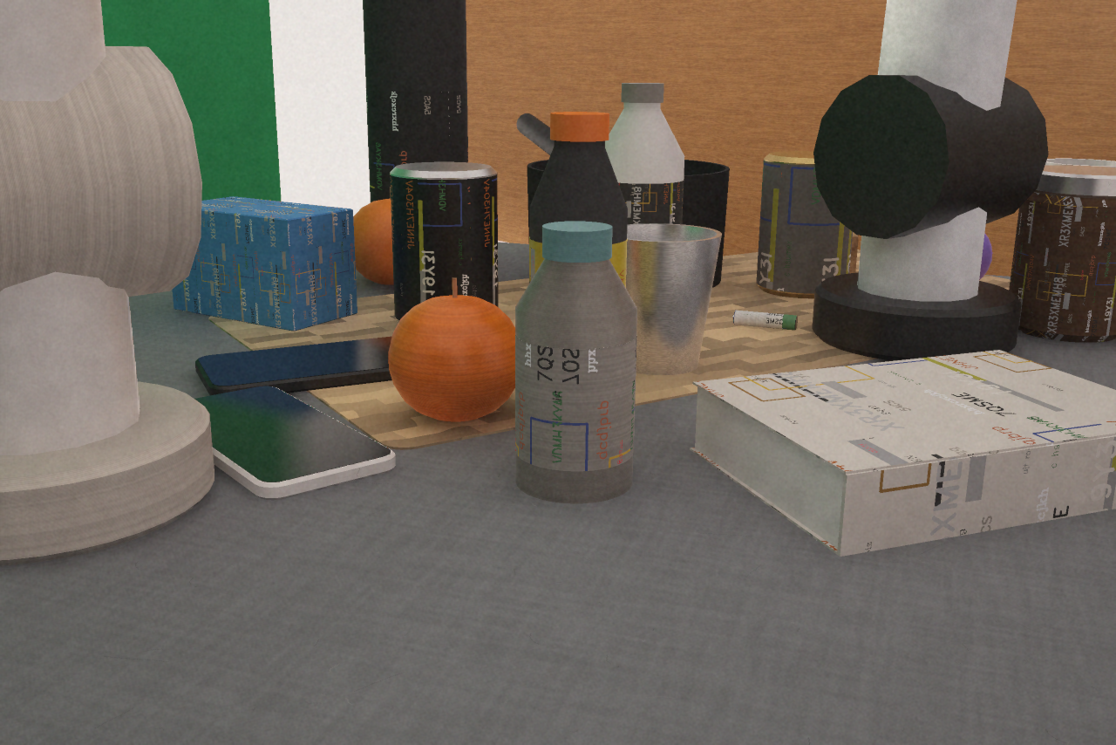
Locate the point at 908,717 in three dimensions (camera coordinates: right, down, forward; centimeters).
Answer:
(10.4, 10.2, 32.6)

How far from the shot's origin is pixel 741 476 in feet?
1.65

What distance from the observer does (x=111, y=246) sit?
42.5 centimetres

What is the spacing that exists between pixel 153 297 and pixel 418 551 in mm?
528

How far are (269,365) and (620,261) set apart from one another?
225mm

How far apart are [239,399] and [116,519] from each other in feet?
0.55

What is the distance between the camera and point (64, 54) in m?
0.41

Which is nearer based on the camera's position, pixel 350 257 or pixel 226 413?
pixel 226 413

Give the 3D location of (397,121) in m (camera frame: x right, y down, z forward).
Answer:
(-0.136, -0.212, 0.931)

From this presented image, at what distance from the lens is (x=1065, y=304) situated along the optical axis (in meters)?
0.74

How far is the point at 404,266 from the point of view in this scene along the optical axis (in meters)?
0.76

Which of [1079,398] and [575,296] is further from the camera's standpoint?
[1079,398]

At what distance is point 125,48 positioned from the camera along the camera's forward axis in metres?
0.45

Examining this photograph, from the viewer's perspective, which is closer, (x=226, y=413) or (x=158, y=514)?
(x=158, y=514)

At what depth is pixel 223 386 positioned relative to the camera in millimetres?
608

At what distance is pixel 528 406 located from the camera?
0.47 m

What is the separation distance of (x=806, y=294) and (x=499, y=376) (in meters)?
0.40
